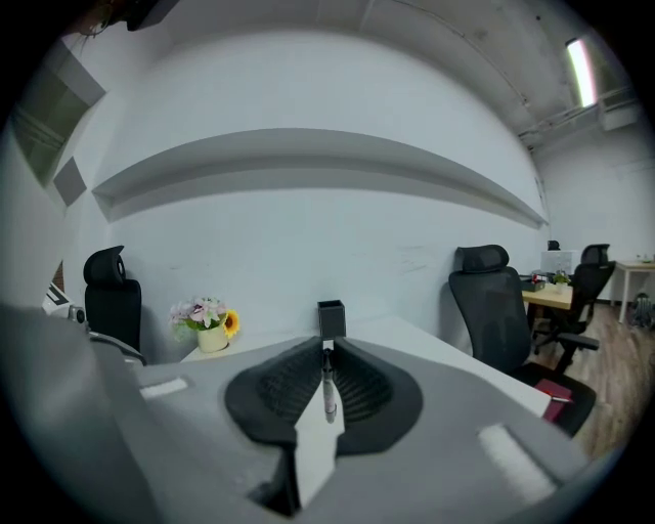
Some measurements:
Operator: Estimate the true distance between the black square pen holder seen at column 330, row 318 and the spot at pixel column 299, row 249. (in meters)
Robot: Around 0.275 m.
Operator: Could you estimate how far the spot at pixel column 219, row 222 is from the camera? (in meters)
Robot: Around 0.512 m.
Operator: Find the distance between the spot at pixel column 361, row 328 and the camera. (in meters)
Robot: Around 0.558 m.
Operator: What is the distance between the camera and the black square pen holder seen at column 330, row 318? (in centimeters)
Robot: Around 49.0 cm.
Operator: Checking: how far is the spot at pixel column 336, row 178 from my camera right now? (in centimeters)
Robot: Around 60.5 cm.
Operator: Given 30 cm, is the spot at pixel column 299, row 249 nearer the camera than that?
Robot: No.
